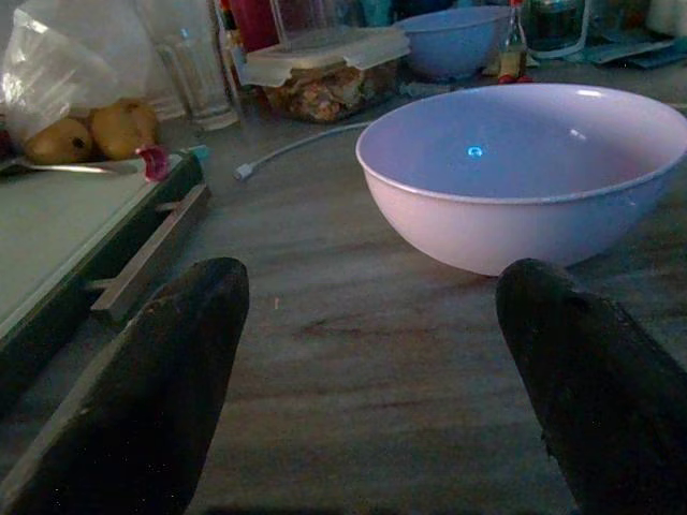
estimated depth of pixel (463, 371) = 182mm
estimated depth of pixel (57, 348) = 231mm
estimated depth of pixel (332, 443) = 165mm
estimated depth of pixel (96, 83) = 457mm
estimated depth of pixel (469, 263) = 203mm
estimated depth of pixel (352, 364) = 196mm
